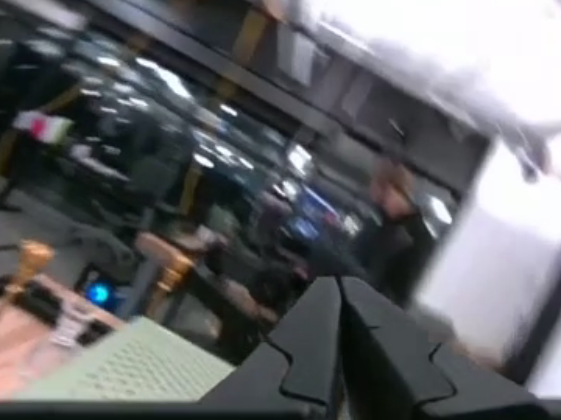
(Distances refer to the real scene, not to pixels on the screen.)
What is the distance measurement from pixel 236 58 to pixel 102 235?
2.064 metres

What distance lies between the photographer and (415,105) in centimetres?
463.8

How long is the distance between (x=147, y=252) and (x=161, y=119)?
2.921m

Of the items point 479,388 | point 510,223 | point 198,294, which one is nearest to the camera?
point 479,388

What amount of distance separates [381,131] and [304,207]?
3.613ft

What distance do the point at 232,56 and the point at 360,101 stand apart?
127.5 cm

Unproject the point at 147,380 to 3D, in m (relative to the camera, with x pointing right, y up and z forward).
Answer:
(-0.098, -0.126, 0.372)

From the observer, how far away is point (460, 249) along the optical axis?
13.834ft

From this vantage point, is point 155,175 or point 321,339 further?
point 155,175

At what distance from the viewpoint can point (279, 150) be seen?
4711 mm

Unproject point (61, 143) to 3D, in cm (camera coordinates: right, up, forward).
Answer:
(-197.7, 59.8, 460.9)

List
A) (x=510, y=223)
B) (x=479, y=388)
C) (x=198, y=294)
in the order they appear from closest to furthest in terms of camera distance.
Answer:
(x=479, y=388), (x=198, y=294), (x=510, y=223)

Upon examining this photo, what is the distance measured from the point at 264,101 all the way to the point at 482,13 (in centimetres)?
209.0

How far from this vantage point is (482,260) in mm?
4144

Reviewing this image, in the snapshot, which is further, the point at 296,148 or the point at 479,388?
the point at 296,148

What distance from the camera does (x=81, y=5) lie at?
15.622ft

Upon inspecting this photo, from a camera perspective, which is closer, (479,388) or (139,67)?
(479,388)

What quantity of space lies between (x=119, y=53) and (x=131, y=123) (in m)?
0.677

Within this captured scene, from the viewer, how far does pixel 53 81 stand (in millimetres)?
4690

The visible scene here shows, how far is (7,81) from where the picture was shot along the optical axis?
4.666 m

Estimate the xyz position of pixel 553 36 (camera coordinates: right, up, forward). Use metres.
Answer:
(1.767, 1.122, 3.198)

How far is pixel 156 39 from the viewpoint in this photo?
15.637 ft

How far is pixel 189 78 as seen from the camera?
4752 millimetres
